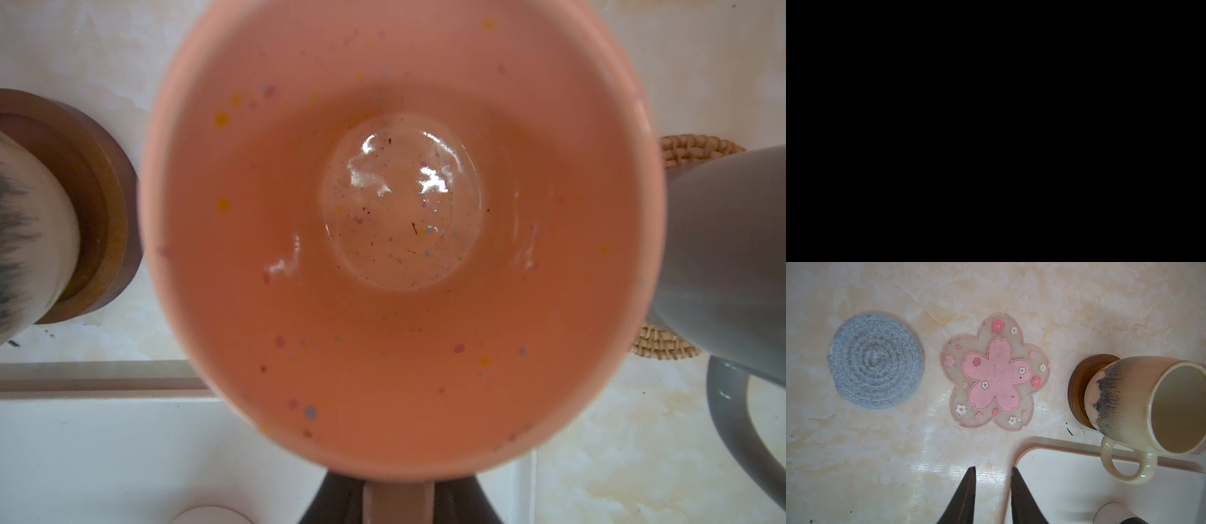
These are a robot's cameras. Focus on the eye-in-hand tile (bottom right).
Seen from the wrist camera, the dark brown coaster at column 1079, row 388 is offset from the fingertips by 12.9 cm right.
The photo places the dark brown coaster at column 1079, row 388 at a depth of 21.6 cm.
